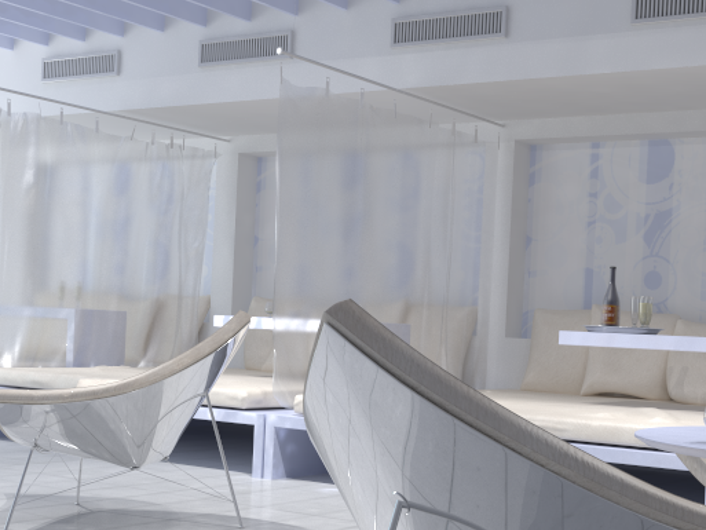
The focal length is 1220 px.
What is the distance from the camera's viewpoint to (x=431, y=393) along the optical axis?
1622 millimetres

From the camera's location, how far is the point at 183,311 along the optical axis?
8.43 metres

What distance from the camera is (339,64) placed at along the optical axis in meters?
6.86

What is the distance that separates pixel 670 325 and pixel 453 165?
1511 mm

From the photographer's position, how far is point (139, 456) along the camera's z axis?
4129 millimetres

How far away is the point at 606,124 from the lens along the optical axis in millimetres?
6942

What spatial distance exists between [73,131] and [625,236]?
3.36 m

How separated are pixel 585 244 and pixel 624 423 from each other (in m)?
2.68

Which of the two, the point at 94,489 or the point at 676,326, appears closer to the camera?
the point at 94,489

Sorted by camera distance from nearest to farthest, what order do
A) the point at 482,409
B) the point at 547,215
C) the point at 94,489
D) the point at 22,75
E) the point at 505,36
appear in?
the point at 482,409 → the point at 94,489 → the point at 505,36 → the point at 547,215 → the point at 22,75

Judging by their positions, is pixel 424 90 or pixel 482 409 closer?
pixel 482 409

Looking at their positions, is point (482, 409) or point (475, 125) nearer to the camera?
point (482, 409)

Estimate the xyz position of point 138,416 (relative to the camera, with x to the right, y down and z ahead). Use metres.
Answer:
(-0.69, 0.49, 4.02)

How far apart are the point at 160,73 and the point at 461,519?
20.8ft

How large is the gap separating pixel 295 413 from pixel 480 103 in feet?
7.17

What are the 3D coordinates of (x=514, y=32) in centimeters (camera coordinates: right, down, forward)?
(81, -117, 619)

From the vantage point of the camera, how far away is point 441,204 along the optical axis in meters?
6.87

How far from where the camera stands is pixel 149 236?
814 cm

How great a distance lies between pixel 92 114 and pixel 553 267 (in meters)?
3.14

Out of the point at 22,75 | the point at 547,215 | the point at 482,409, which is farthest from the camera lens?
the point at 22,75

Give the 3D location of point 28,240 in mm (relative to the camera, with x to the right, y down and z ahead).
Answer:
(-1873, -134, 7358)

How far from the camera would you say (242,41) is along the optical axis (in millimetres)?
7280

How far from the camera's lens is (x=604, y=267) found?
7093 mm
